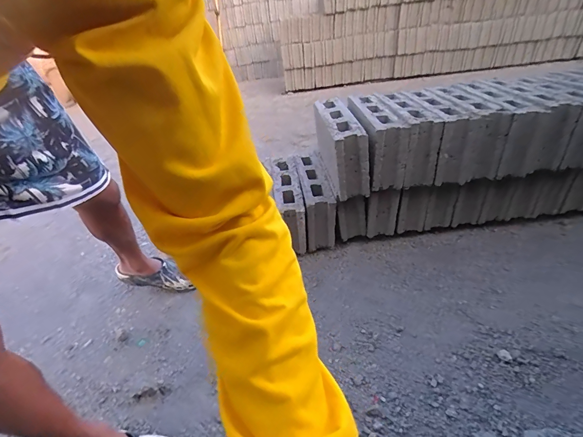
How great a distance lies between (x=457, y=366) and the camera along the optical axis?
30.67 inches

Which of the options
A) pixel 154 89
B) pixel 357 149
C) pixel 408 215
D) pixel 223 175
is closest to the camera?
pixel 154 89

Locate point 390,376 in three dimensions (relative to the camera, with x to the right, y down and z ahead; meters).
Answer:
(0.235, 0.378, 0.770)

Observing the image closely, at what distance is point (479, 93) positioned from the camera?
3.509ft

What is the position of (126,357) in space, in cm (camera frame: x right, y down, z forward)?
(-45.6, 38.5, 89.3)

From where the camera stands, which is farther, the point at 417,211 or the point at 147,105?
the point at 417,211

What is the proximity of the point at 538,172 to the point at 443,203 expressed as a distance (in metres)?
0.30

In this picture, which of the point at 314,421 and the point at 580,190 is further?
the point at 580,190

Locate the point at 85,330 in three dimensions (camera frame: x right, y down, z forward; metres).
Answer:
(-0.629, 0.342, 0.984)

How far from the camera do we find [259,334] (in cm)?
20.4

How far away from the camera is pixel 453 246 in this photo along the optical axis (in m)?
1.14

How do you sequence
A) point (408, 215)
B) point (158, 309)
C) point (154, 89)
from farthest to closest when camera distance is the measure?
point (408, 215), point (158, 309), point (154, 89)

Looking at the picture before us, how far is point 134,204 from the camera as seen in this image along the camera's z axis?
22.5cm

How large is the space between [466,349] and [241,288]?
81.2 cm

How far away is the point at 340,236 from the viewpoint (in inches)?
46.06

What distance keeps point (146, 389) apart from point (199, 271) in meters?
0.74

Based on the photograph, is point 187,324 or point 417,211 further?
point 417,211

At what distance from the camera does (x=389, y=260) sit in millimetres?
1120

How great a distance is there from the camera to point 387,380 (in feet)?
2.50

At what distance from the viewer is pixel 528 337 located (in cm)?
82.3

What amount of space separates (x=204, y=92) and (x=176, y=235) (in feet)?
0.32

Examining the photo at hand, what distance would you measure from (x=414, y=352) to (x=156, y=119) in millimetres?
848

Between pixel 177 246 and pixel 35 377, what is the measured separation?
1.515 feet
